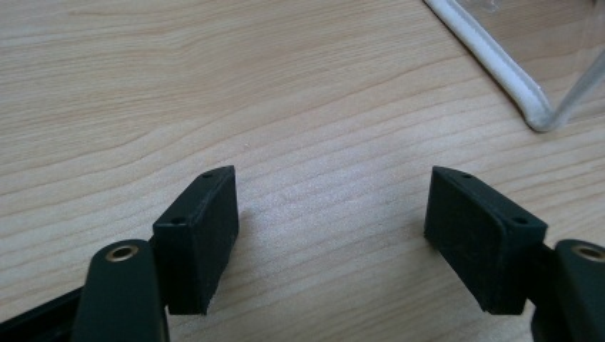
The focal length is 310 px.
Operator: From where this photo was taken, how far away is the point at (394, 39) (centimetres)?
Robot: About 21.8 centimetres from the camera.
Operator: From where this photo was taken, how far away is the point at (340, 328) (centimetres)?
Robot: About 13.4 centimetres from the camera.
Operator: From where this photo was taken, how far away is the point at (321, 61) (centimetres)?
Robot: About 20.6 centimetres from the camera.
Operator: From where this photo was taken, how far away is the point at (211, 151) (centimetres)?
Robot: About 16.6 centimetres from the camera.
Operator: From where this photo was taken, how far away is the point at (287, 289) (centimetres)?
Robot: About 13.8 centimetres from the camera.
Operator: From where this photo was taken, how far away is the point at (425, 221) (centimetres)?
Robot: About 14.4 centimetres from the camera.
